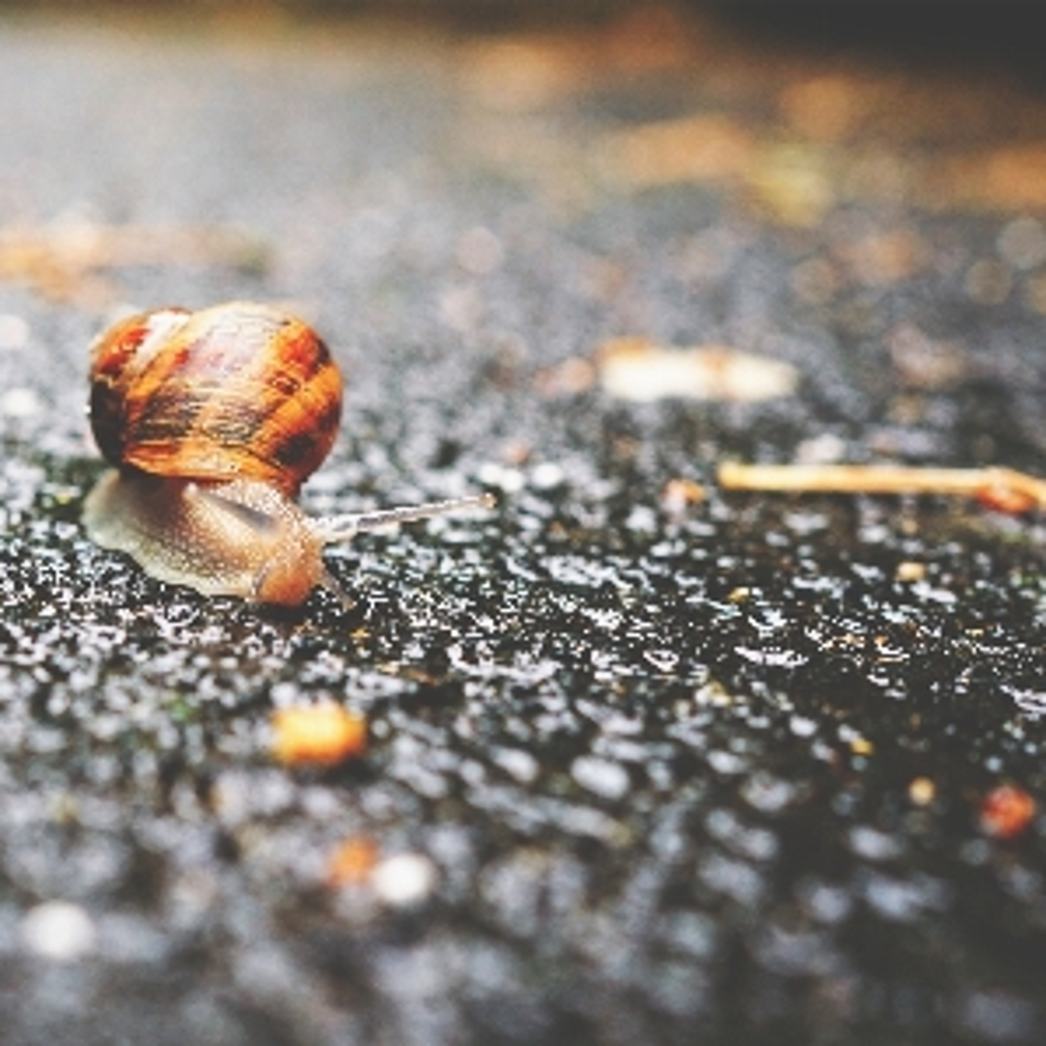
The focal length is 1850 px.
### How much distance separates the camera from the dry leaf fragment @ column 690, row 372? Tell me briefly.
Close to 0.270 meters.

### Report the depth value at pixel column 215, row 330. Tell me briefly.
Somewhere near 0.201 meters.

### Between the brown striped shell @ column 215, row 393 and pixel column 620, row 879, which is nearer the lens? Tell me briefly.
Closer: pixel column 620, row 879

### what is distance between the brown striped shell @ column 215, row 393 and the dry leaf fragment @ column 690, row 372
Tell me briefly.
Straight line: 0.099 meters.

### How far back from the lens is pixel column 43, row 781? Tell me briefly.
I'd say 0.165 meters.

### What distance is pixel column 463, row 746 from the camera at? Tell me briefly.
Around 0.171 meters.

### What's the spatial distance between pixel column 215, row 330 and pixel column 463, row 746? Tell me briefly.
Around 0.057 meters.

